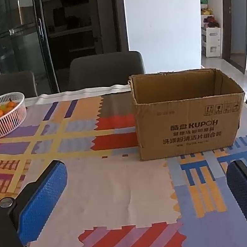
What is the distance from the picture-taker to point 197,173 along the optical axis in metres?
0.380

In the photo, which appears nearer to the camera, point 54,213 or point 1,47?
point 54,213

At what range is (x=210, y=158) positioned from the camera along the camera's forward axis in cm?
40.6

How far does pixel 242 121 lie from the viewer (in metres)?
0.495

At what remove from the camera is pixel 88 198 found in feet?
1.216

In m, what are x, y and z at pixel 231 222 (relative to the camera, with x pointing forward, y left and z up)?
(0.269, -0.181, -0.179)

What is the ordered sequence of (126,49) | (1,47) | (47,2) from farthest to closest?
(47,2) → (1,47) → (126,49)

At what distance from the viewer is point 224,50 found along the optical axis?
318.9 centimetres

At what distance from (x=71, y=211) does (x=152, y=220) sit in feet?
0.515

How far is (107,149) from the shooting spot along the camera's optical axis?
489 mm

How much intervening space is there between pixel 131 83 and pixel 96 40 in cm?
147.5

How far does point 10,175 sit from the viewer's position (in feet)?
1.457

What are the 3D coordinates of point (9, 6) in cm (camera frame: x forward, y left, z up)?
(135.7, 112.9, 105.2)

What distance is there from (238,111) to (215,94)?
5.52 inches

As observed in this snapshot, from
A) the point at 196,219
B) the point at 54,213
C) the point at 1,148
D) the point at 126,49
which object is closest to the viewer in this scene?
the point at 196,219

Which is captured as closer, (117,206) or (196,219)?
(196,219)

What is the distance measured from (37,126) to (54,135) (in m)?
0.113

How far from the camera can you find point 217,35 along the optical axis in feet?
10.154

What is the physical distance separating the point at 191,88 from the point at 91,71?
0.575 meters

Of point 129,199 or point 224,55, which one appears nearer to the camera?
point 129,199

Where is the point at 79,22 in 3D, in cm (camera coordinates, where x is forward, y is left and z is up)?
(321.4, 87.4, 185.2)

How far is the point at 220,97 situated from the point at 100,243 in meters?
0.350

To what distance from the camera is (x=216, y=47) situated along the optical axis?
127.74 inches
